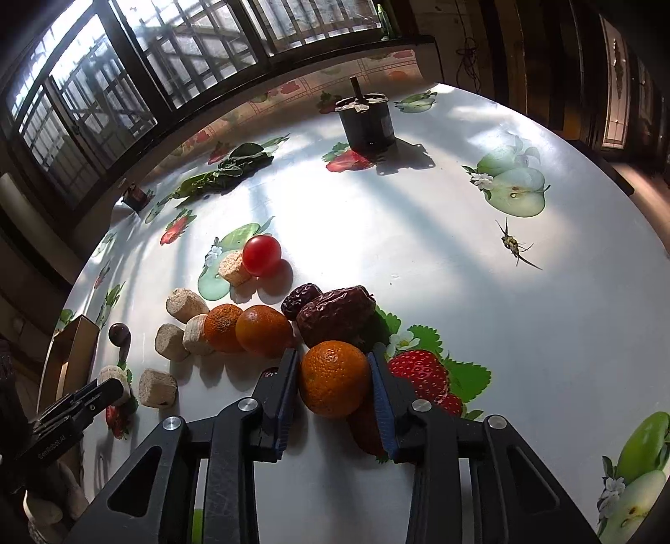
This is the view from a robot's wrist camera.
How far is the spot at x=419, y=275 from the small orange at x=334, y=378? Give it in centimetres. Straight line: 9 centimetres.
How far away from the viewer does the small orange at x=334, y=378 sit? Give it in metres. 0.10 metres.
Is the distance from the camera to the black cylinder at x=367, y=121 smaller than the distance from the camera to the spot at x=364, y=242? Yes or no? No
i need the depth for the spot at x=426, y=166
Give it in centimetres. It's 21 centimetres away.
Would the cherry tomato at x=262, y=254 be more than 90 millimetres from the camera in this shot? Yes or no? Yes
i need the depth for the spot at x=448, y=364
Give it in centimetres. About 12 centimetres.
